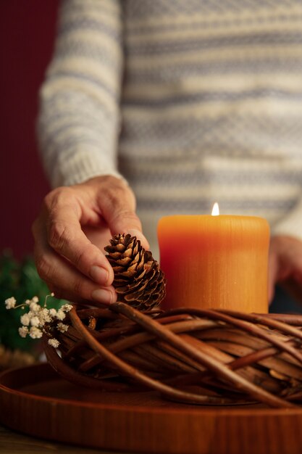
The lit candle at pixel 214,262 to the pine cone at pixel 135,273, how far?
Approx. 5.3 cm
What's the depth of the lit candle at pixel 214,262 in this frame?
Approx. 57.5 cm
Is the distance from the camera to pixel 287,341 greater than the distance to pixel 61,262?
No
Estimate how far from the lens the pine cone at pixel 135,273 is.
Approx. 56.9 cm
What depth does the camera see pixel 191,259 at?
Approx. 57.9 cm
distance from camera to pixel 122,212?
Approx. 65.0 cm
